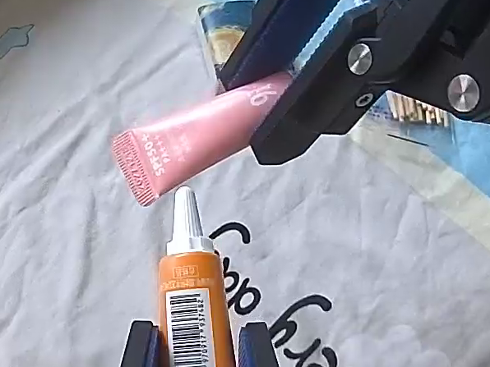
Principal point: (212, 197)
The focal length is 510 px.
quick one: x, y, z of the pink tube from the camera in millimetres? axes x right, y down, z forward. (-11, -15, 142)
